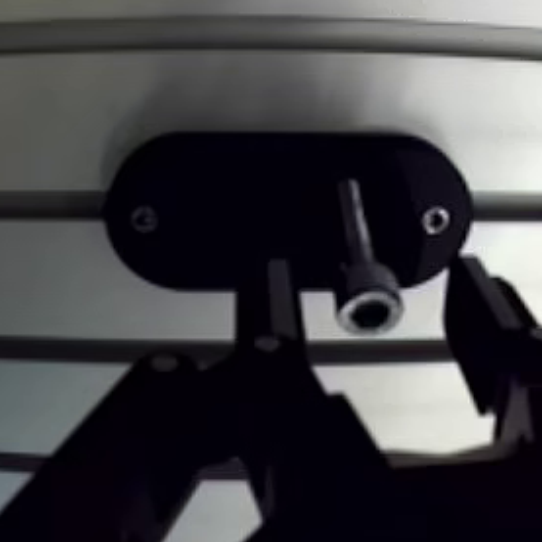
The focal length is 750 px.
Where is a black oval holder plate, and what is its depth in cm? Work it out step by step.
Position in the image: (222, 200)
Edge pixels: (104, 212), (470, 212)
Apparent size = 470 - 104 = 366 px
Actual size ~ 10.3 cm
Depth = focal length * actual size / apparent size = 750 * 10.3 / 366 = 21.1 cm
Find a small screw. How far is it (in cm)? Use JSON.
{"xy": [143, 222], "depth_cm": 20.8}
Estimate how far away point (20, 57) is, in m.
0.201
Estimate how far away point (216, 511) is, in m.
0.263
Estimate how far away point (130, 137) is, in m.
0.210
